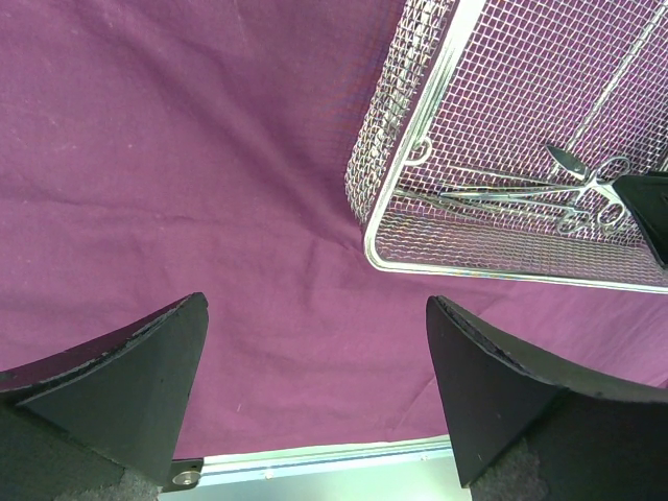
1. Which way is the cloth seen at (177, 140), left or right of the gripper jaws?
Left for the cloth seen at (177, 140).
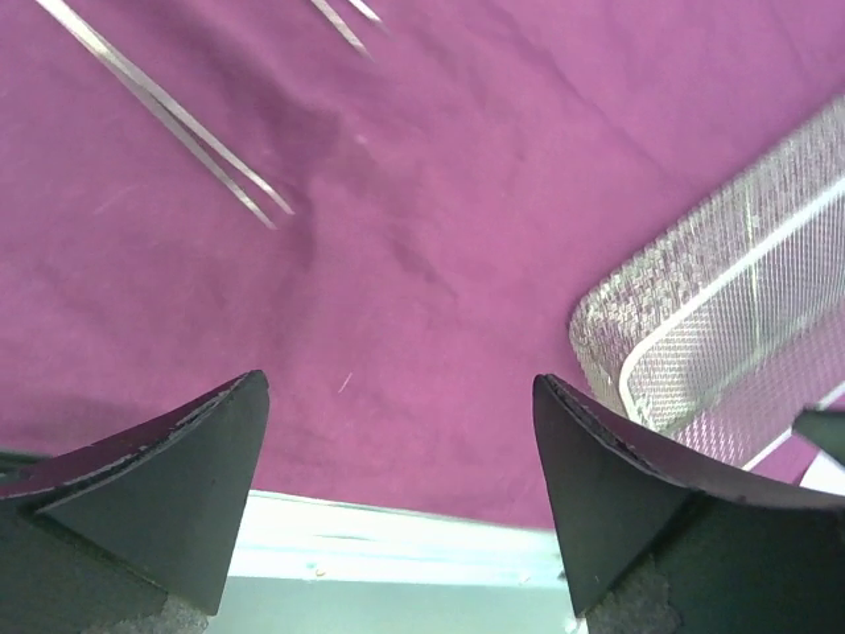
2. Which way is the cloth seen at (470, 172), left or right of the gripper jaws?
Right for the cloth seen at (470, 172).
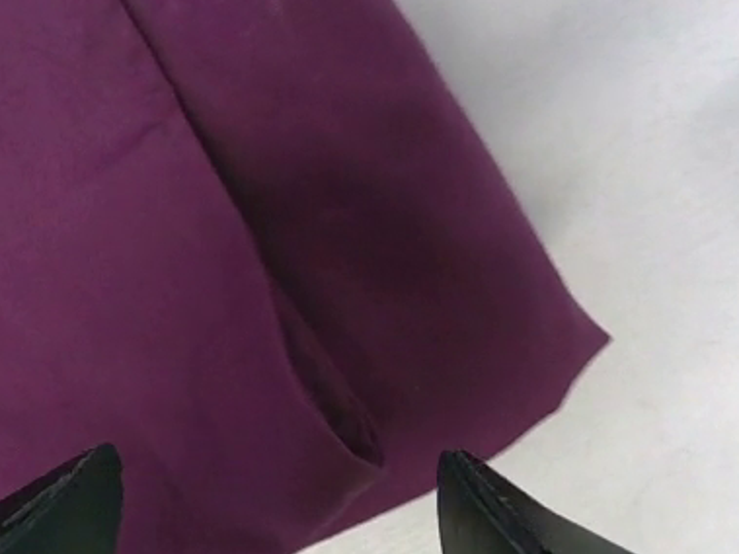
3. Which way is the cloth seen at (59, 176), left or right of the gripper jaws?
Left for the cloth seen at (59, 176).
